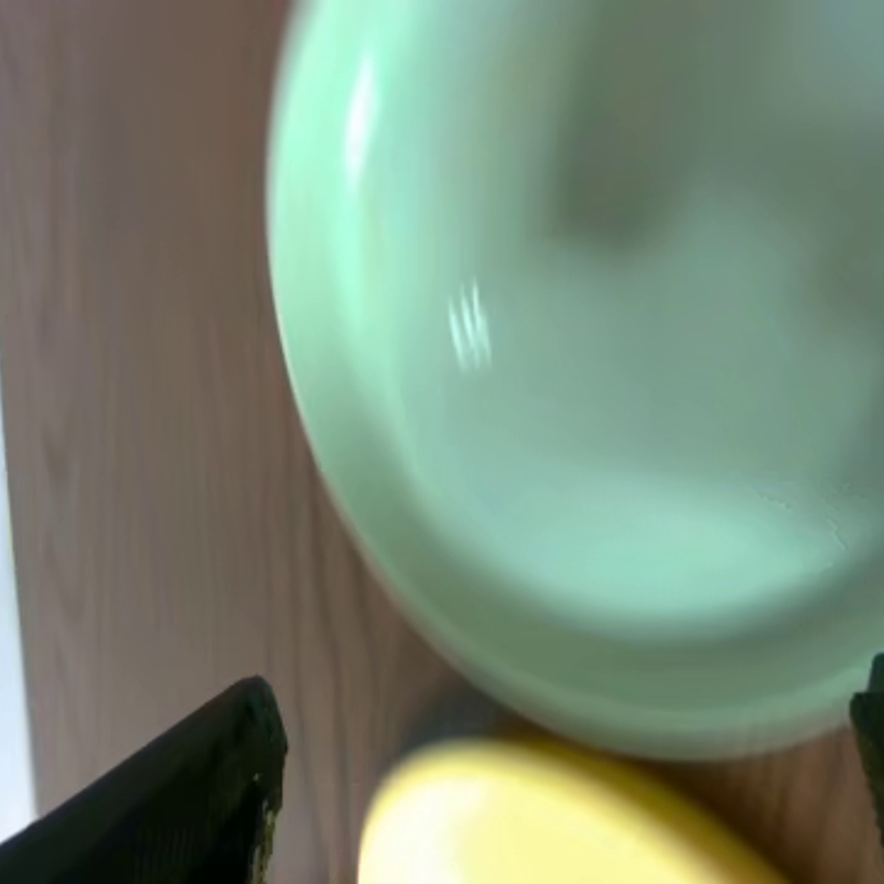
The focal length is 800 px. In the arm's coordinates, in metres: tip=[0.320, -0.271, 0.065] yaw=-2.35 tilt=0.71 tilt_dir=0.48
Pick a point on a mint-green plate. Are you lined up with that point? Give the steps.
Mint-green plate: at (691, 241)
Spot straight below the gripper: (794, 561)
Gap right in the picture ~ -0.024 m
Gap up in the picture ~ 0.058 m
Picture right, in the arm's axes = (cos(yaw), sin(yaw)) = (cos(-2.35), sin(-2.35)) = (-0.703, -0.711)
Picture up, in the arm's axes = (-sin(yaw), cos(yaw)) = (0.711, -0.703)
Move = gap right * picture right + gap up * picture up = -0.024 * (-0.703, -0.711) + 0.058 * (0.711, -0.703) = (0.058, -0.024) m
Target = tip + move = (0.320, -0.271) + (0.058, -0.024) = (0.378, -0.295) m
Distance to move = sqrt(0.058**2 + (-0.024)**2) = 0.063 m
Lined up (within 0.02 m)? 0.063 >= 0.02, so no
